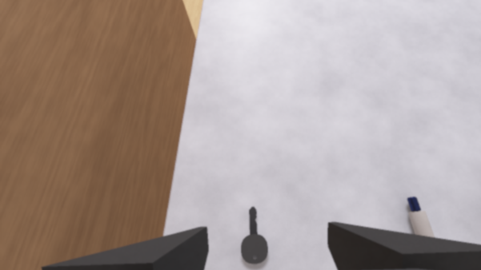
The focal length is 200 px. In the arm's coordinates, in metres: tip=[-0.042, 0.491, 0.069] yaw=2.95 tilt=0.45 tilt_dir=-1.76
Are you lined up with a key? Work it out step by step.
Key: at (254, 242)
Going straight down, the gripper lands at: (264, 230)
Gap right in the picture ≈ -0.010 m
Gap up in the picture ≈ -0.010 m
Picture right, in the arm's axes = (cos(yaw), sin(yaw)) = (cos(2.95), sin(2.95)) = (-0.982, 0.190)
Picture up, in the arm's axes = (-sin(yaw), cos(yaw)) = (-0.190, -0.982)
Move = gap right × picture right + gap up × picture up = -0.010 × (-0.982, 0.190) + (-0.010) × (-0.190, -0.982) = (0.012, 0.008) m
Target = tip + move = (-0.042, 0.491) + (0.012, 0.008) = (-0.030, 0.499) m
Length of the move = √(0.012² + 0.008²) = 0.014 m
Lined up (within 0.02 m)? 0.014 < 0.02, so yes
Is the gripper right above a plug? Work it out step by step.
Plug: at (419, 218)
Going straight down, the gripper lands at: (264, 230)
Gap right in the picture ≈ 0.144 m
Gap up in the picture ≈ 0.005 m
Picture right, in the arm's axes = (cos(yaw), sin(yaw)) = (cos(2.95), sin(2.95)) = (-0.982, 0.190)
Picture up, in the arm's axes = (-sin(yaw), cos(yaw)) = (-0.190, -0.982)
Move = gap right × picture right + gap up × picture up = 0.144 × (-0.982, 0.190) + 0.005 × (-0.190, -0.982) = (-0.142, 0.022) m
Target = tip + move = (-0.042, 0.491) + (-0.142, 0.022) = (-0.184, 0.513) m
Length of the move = √((-0.142)² + 0.022²) = 0.144 m
Lined up (within 0.02 m)? 0.144 ≥ 0.02, so no
